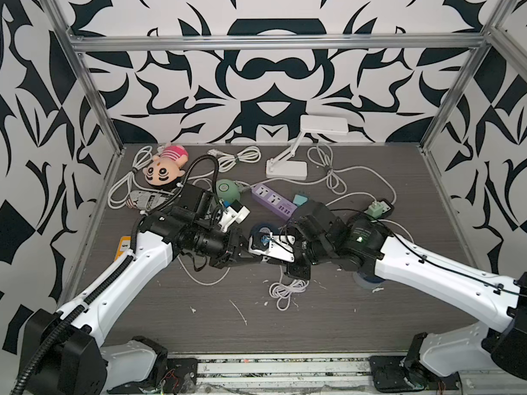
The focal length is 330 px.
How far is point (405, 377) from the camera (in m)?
0.738
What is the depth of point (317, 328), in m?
0.821
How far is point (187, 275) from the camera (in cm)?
90.5
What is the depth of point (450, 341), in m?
0.575
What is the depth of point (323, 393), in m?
0.731
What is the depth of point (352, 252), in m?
0.528
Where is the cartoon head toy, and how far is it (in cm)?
(169, 161), 106.8 cm
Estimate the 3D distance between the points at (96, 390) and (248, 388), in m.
0.413
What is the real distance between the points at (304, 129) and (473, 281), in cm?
59.9
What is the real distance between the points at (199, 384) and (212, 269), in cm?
27.8
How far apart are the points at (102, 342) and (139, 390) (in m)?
0.383
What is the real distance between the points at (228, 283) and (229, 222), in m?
0.276
